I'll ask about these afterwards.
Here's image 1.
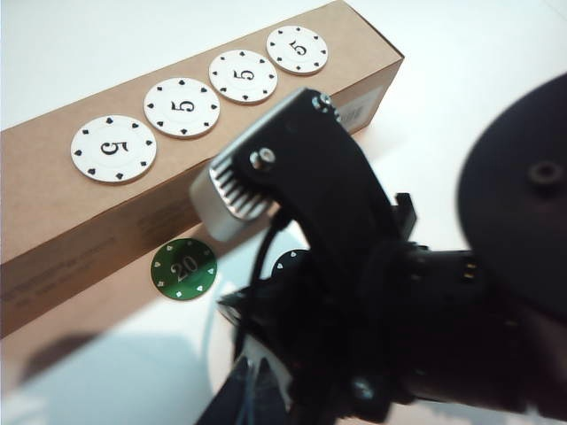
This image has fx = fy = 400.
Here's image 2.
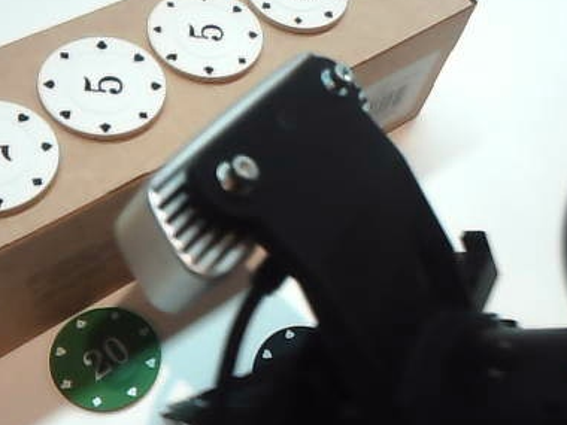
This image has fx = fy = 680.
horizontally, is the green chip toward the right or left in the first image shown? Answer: left
